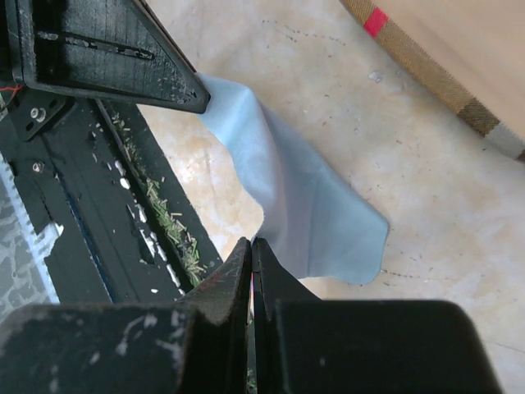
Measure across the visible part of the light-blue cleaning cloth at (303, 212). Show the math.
Physical span ≈ 14.6 cm
Opposite edges: (204, 114), (371, 279)
Span in pixels = √((371 − 204)² + (279 − 114)²) = 235 px
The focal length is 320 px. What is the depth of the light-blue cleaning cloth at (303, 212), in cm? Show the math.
Distance from the camera = focal length × physical span / span in pixels = 320 × 14.6 / 235 = 19.9 cm
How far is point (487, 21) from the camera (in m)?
0.195
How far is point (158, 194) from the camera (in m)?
0.287
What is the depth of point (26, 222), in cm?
30.7
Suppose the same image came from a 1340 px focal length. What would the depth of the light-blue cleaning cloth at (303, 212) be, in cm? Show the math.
Distance from the camera = focal length × physical span / span in pixels = 1340 × 14.6 / 235 = 83.3 cm
